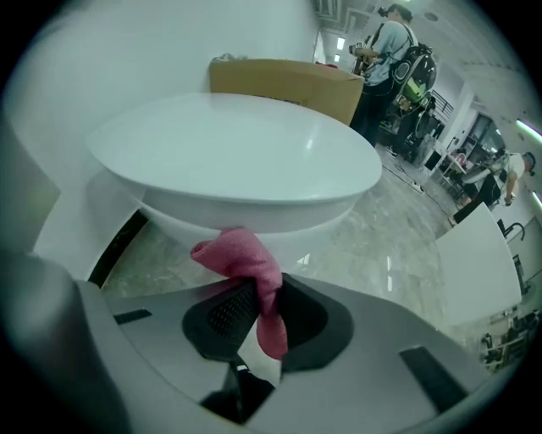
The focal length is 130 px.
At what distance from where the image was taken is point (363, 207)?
73.6 cm

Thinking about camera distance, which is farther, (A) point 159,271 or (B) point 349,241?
(B) point 349,241

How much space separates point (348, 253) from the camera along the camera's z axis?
564mm

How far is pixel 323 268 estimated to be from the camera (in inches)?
20.29

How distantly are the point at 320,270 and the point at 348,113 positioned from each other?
0.752 meters

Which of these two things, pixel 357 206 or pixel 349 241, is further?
pixel 357 206

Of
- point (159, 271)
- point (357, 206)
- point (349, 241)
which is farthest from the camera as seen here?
point (357, 206)

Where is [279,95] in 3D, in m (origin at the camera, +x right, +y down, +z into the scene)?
(0.034, -0.577, 0.489)

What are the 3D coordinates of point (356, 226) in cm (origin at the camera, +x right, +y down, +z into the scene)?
(48.3, 7.2, 65.0)

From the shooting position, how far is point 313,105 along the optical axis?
48.3 centimetres

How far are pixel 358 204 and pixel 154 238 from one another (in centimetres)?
117.6

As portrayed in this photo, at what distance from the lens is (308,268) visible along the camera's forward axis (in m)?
0.511

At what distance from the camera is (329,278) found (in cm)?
49.3

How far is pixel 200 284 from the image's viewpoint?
1.403ft

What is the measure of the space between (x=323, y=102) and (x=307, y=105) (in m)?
0.073

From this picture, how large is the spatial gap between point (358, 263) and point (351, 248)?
0.082 metres

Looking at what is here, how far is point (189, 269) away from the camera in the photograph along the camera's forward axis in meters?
0.449
